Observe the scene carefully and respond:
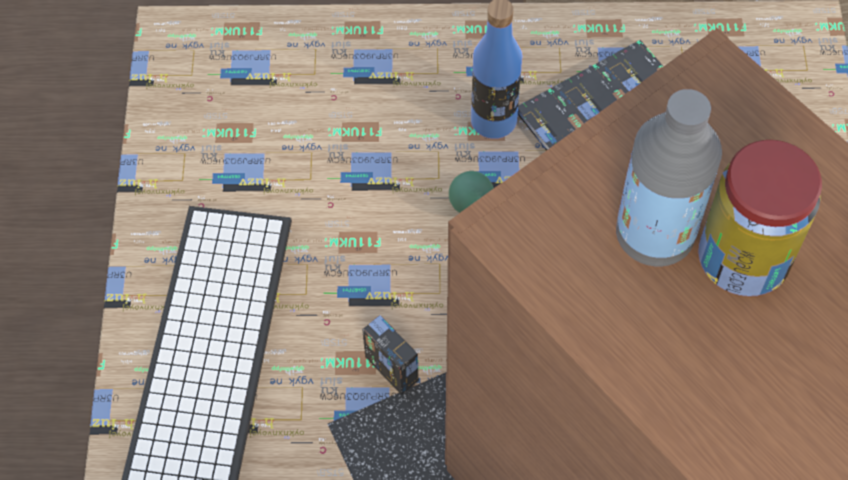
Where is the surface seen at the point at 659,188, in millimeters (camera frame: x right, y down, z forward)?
(171, -37, 1055)

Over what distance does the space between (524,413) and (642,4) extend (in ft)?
2.817

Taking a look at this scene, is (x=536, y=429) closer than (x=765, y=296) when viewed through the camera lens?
No

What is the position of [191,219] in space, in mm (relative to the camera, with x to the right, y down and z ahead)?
(-289, -25, 1809)

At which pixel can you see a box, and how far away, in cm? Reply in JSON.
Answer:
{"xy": [390, 354], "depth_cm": 164.6}

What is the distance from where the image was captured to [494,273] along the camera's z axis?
1152 millimetres

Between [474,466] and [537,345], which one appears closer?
[537,345]

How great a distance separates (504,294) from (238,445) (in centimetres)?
61.0

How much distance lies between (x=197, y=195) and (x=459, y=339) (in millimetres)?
624

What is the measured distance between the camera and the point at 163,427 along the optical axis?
1.673 meters

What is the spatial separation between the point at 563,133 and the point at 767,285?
76.9cm

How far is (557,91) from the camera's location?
1897 millimetres

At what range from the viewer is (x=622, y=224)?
1.140 metres

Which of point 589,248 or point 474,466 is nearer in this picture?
point 589,248

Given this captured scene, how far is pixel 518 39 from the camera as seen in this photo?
195.5 cm

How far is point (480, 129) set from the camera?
6.141ft

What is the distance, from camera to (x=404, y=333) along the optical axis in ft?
5.732

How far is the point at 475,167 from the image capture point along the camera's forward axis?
1.859 meters
